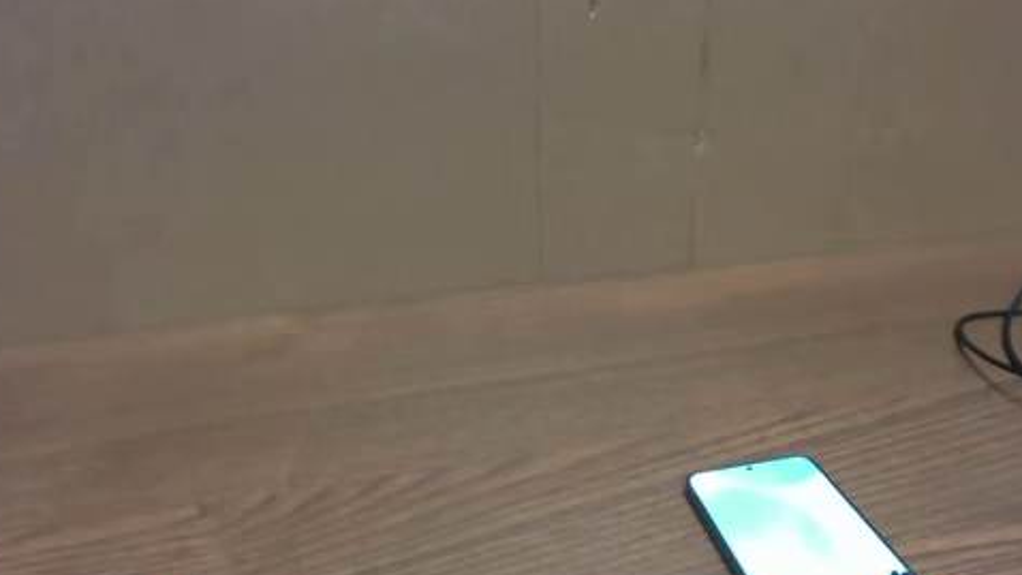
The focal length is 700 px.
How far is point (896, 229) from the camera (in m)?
0.69
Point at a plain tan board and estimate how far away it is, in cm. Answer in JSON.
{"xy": [623, 75], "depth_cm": 56.7}
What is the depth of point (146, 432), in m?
0.43
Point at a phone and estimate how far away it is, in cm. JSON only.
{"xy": [813, 561], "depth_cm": 31.9}
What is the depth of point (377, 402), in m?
0.46
